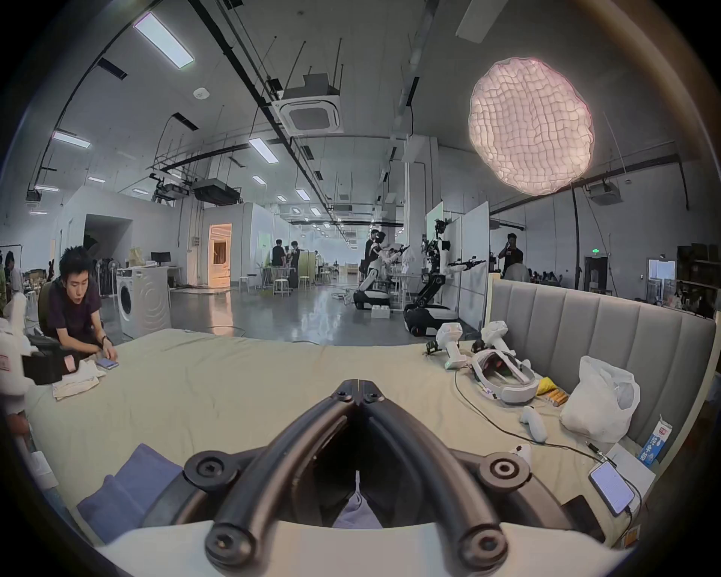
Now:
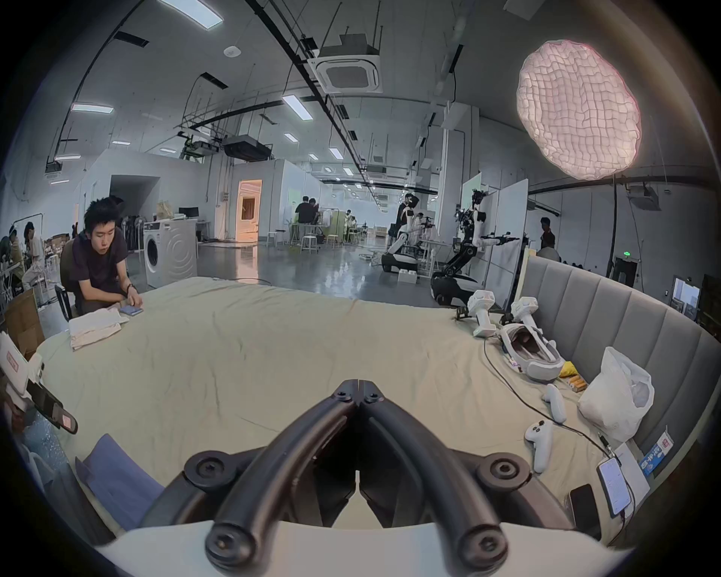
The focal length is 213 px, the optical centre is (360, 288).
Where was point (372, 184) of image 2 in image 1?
[340, 222]
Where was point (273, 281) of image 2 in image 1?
[248, 327]
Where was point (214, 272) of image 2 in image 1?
[188, 320]
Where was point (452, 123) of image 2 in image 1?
[412, 155]
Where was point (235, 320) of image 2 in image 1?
[207, 376]
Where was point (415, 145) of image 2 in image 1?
[378, 181]
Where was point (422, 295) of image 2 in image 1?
[396, 329]
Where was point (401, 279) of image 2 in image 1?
[374, 315]
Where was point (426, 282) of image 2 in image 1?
[399, 315]
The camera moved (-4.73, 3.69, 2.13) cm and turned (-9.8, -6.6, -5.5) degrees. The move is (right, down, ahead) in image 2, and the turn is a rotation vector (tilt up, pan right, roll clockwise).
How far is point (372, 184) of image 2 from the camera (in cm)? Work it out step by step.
In image 1: (340, 222)
Lens distortion: too large to triangulate
Depth by eye: about 655.9 cm
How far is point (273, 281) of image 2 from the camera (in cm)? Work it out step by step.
In image 1: (248, 327)
Lens distortion: too large to triangulate
Depth by eye: about 292.3 cm
